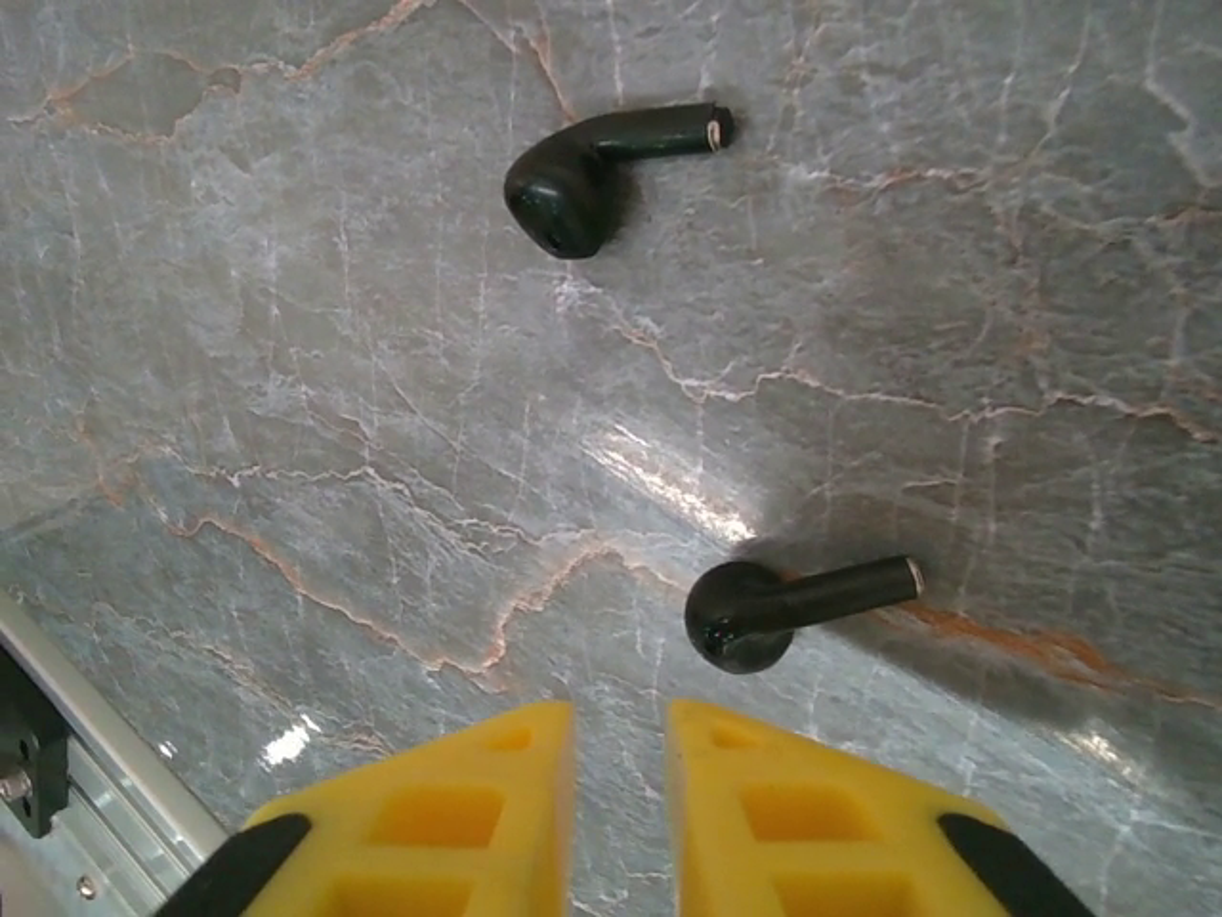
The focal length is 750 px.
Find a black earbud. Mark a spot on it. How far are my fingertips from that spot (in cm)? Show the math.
Where the fingertips would meet: at (621, 733), depth ≈ 9.3 cm
Black earbud: at (566, 182), depth ≈ 10.0 cm
Forward = object depth - fingertip depth = 10.0 - 9.3 = 0.7 cm
Right of the fingertips ≈ -0.7 cm
Down from the fingertips ≈ -7.1 cm
Distance = sqrt(forward^2 + right^2 + down^2) = sqrt(0.7^2 + (-0.7)^2 + (-7.1)^2) = 7.2 cm
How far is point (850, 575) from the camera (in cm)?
9.9
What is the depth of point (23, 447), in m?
0.24
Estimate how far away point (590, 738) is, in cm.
13.7
